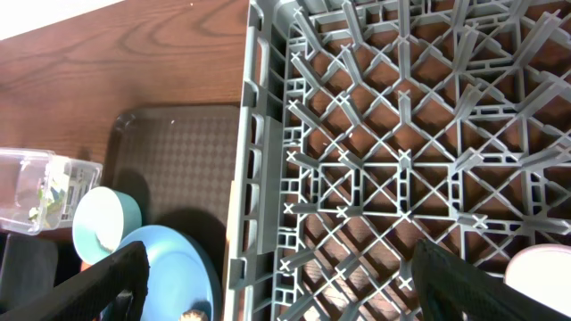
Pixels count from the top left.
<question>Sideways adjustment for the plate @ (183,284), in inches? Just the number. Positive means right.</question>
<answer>-6</answer>
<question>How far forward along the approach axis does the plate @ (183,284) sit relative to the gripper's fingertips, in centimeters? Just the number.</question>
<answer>23</answer>
